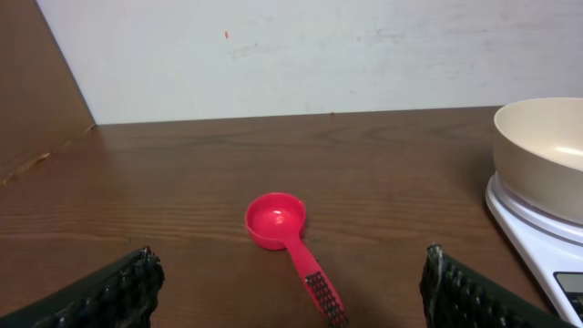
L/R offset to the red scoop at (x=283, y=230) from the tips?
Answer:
left: 0.4 in
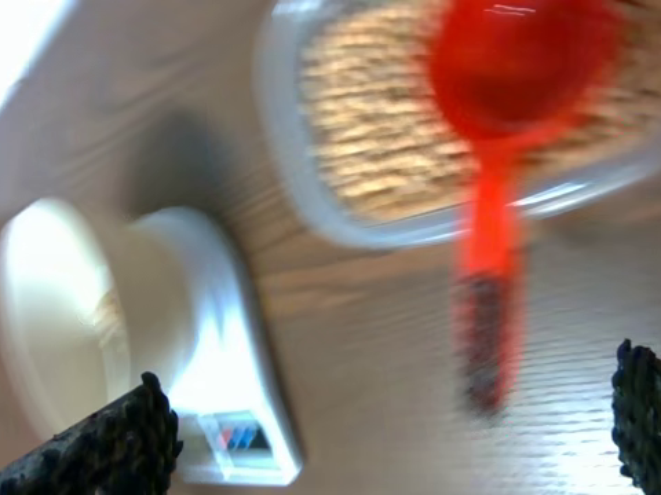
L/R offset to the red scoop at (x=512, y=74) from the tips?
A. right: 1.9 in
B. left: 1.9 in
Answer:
A. right: 1.9 in
